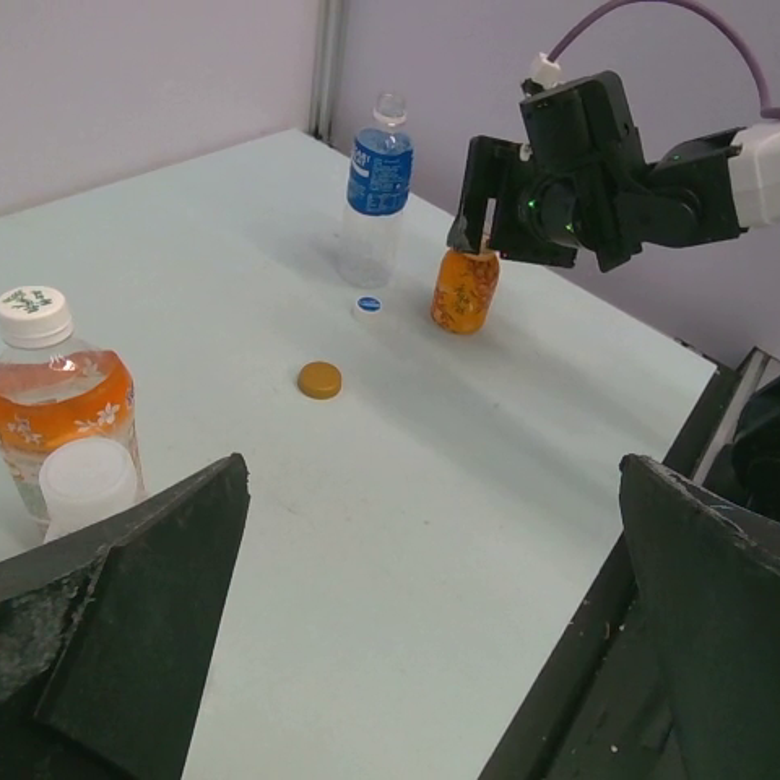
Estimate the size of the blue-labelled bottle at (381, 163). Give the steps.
Real span ≈ 20.5 cm
Endpoints: (364, 287), (391, 94)
Span in the image = √((391 − 364)² + (287 − 94)²) = 195 px
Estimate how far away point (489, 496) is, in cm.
55.3
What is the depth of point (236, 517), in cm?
14.1
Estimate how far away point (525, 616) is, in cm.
48.1
